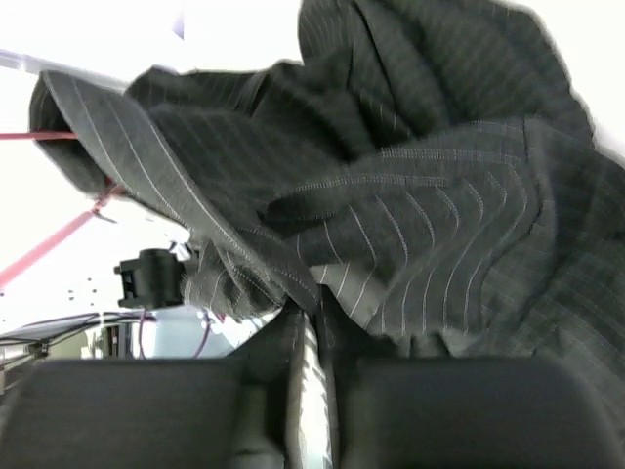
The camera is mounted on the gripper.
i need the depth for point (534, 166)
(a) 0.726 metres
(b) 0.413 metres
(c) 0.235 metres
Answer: c
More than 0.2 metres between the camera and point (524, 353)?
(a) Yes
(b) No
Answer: a
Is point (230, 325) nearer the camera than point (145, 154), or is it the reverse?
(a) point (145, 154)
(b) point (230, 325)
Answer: a
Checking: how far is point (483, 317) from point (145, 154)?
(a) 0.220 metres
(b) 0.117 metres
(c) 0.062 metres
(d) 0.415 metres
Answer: a
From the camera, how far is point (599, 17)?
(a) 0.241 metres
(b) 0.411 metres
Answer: a
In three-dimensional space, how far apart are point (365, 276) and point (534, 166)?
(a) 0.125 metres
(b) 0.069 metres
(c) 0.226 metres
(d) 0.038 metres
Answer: a
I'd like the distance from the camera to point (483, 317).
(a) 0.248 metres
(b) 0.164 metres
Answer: a
